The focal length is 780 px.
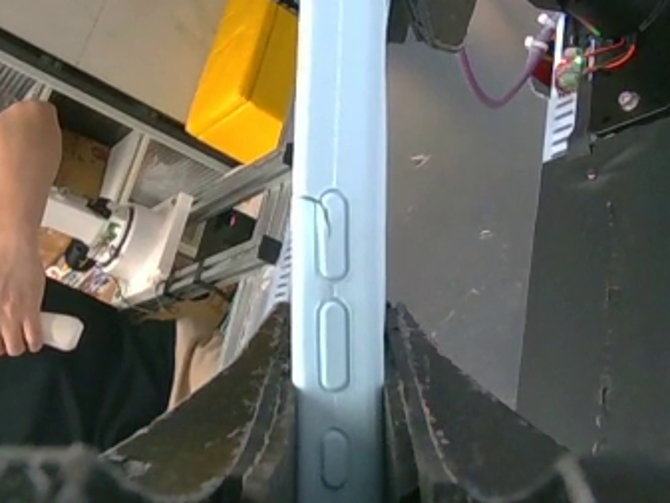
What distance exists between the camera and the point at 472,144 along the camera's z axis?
0.662 meters

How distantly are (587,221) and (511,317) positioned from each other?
84mm

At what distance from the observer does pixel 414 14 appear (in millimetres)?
183

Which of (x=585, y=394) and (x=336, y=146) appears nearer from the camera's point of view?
(x=336, y=146)

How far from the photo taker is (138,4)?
8.982ft

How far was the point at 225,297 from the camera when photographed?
0.984m

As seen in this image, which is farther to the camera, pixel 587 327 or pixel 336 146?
pixel 587 327

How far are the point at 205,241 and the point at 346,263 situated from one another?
0.983 meters

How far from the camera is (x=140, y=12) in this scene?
8.992 ft

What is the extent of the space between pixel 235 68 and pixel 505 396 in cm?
220.7

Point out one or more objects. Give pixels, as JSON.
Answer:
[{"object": "person", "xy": [2, 299]}]

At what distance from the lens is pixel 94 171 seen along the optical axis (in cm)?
296.0

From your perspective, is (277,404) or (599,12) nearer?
(277,404)

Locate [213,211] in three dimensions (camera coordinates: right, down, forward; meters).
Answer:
(-0.168, -0.056, 1.079)

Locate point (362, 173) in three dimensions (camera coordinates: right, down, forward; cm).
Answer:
(0.3, -1.0, 9.6)

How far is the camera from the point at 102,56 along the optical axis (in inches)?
104.35

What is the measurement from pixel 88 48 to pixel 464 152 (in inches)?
89.07

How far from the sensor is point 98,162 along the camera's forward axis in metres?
2.973
